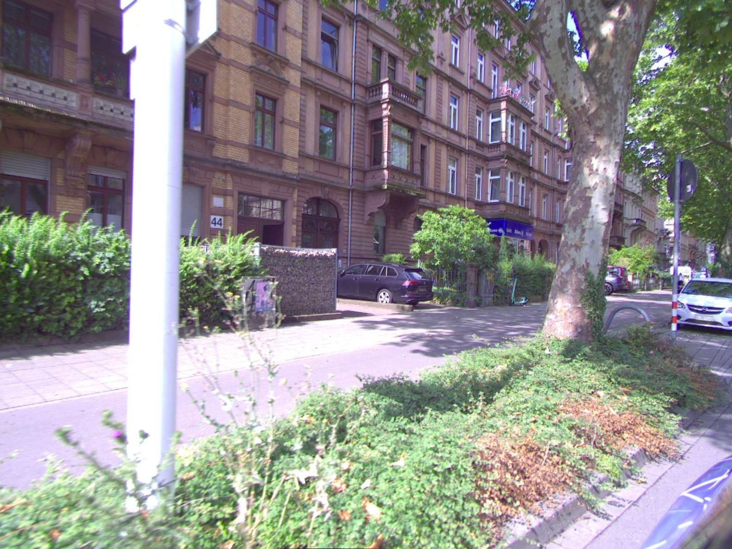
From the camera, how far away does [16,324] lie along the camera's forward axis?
6.11 m

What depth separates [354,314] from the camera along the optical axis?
12817mm

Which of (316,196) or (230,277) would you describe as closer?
(230,277)

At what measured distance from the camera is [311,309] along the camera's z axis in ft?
36.2

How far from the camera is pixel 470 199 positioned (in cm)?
2870

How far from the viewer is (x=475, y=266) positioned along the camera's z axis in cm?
1660

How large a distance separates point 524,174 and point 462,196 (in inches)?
286

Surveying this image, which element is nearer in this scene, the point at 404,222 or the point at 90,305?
the point at 90,305

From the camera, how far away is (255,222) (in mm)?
16578

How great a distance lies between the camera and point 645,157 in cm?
2676

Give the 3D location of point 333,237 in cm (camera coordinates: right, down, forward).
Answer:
(-147, -158, 2020)

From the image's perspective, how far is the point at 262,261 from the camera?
984cm

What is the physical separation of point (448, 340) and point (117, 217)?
10039 mm

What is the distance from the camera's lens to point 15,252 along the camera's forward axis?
594 centimetres

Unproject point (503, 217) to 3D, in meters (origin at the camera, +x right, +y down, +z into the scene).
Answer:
(8.72, -3.50, 29.67)

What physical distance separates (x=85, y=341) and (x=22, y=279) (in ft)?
4.39

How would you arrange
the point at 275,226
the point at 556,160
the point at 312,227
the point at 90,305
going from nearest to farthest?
the point at 90,305
the point at 275,226
the point at 312,227
the point at 556,160

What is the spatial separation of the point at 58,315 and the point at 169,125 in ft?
19.4

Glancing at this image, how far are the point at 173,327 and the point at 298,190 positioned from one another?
10.8m

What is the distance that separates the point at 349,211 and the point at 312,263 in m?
9.65

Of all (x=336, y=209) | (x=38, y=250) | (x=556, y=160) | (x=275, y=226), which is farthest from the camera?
(x=556, y=160)

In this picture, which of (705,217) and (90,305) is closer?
(90,305)

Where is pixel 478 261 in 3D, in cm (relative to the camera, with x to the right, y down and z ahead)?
(401, -43, 1667)
